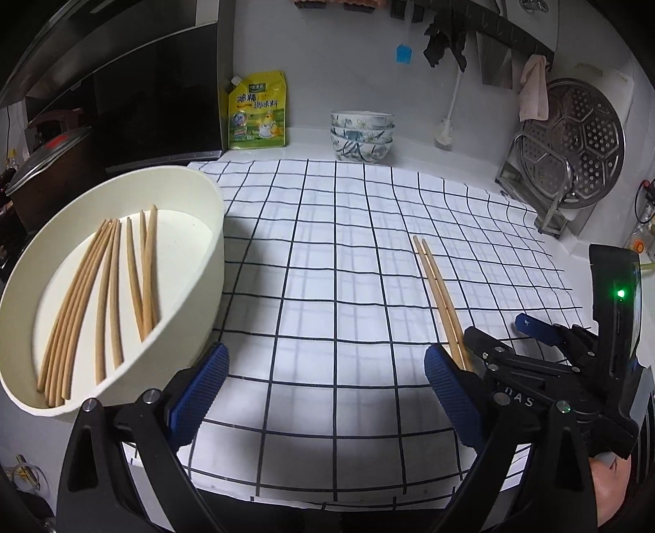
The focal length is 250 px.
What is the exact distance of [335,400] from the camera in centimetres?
16.1

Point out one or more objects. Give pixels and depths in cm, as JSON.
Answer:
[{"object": "bowl", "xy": [204, 262], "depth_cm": 13.2}]

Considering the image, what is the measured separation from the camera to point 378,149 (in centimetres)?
38.6

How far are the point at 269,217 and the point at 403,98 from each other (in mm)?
396

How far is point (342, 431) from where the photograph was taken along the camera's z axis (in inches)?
5.73

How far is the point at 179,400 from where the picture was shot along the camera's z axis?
2.56 inches

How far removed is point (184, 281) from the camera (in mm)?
192

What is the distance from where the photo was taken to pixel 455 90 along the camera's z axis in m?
0.376

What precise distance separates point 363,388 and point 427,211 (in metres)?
0.279

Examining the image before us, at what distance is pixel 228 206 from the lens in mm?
308

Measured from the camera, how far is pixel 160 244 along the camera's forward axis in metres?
0.219

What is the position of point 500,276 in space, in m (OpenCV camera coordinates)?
(0.221, 0.003, 0.267)

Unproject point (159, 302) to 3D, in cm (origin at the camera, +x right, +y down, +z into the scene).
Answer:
(-14.0, 2.3, 17.4)

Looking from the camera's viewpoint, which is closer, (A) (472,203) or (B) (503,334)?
(B) (503,334)

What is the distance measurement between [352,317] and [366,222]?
0.474 ft

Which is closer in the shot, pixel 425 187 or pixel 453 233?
pixel 453 233

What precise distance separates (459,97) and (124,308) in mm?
665

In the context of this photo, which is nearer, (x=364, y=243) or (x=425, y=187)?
(x=364, y=243)
